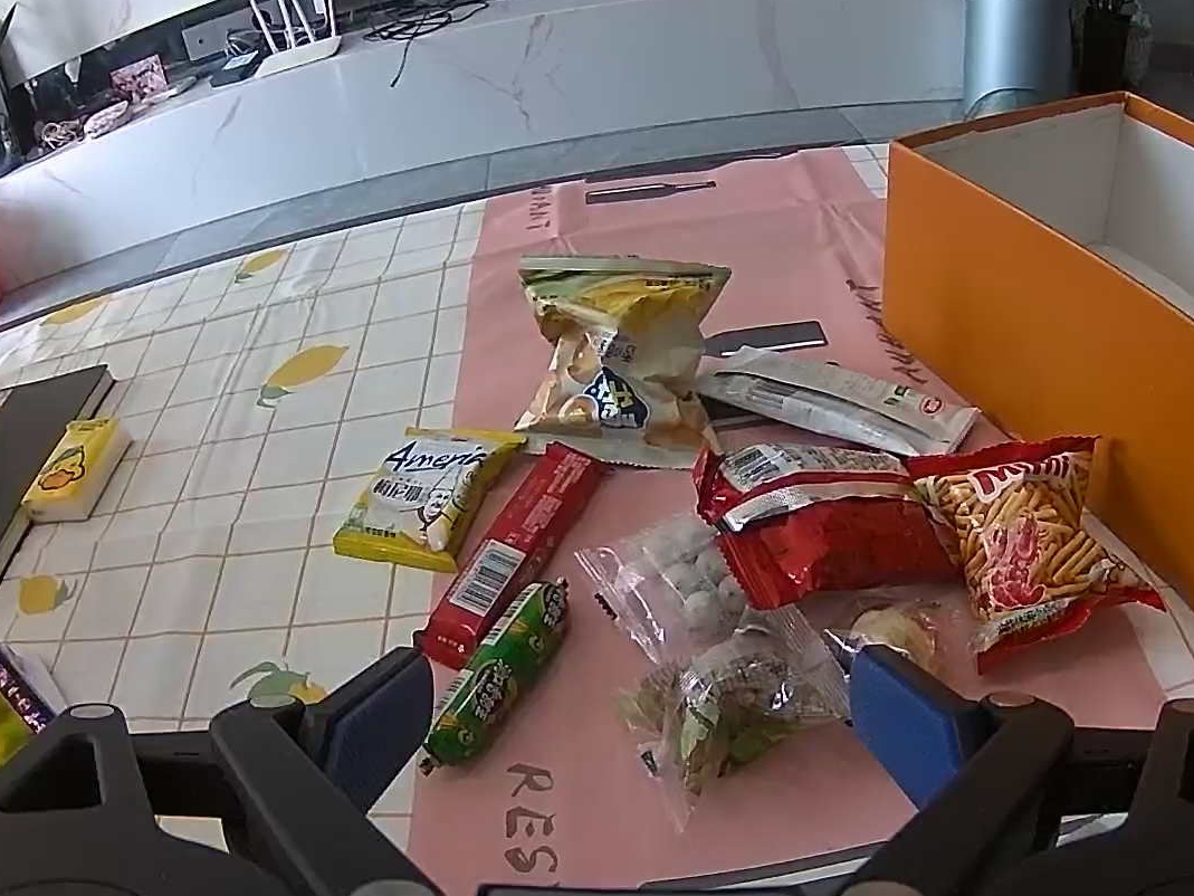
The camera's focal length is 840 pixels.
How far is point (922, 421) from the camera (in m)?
0.386
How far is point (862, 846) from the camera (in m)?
0.257
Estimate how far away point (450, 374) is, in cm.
48.2
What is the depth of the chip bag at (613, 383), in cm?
41.4
